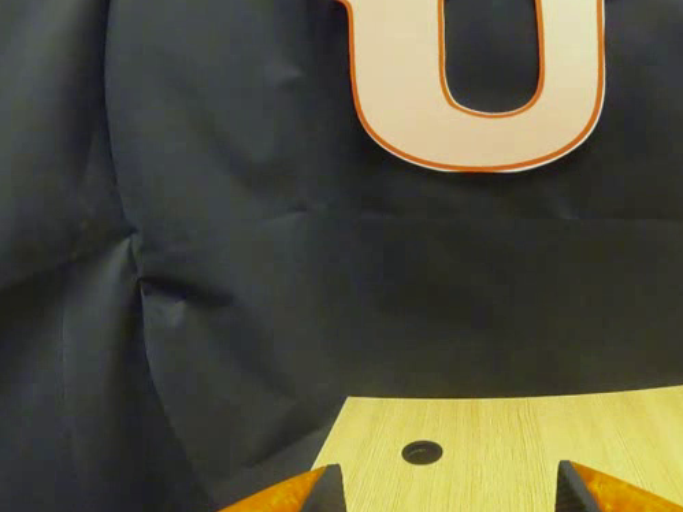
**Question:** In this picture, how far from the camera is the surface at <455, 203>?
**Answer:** 20.6 inches

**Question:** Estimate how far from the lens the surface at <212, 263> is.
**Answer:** 21.2 inches

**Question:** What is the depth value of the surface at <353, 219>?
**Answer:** 22.8 inches

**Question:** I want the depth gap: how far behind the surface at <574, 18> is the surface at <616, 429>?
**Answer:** 5.1 inches

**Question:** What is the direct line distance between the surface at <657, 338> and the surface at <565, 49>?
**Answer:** 18.9 inches

